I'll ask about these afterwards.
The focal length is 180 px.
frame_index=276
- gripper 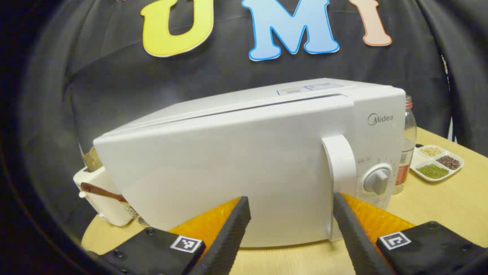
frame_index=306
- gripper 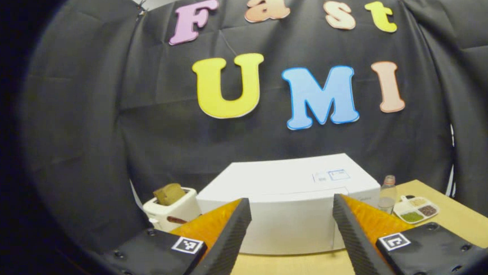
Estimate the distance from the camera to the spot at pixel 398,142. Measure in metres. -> 0.673 metres
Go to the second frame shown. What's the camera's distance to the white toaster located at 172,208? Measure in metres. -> 0.525 metres
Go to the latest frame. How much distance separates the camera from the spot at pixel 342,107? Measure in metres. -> 0.723 metres
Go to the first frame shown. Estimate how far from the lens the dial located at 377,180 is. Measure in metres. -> 0.164 metres
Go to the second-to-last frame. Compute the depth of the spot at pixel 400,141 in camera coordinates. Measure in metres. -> 0.151 metres
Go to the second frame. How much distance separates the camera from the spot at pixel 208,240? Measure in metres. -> 0.090 metres
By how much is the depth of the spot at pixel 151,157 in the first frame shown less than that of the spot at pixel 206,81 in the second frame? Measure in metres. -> 0.614 metres
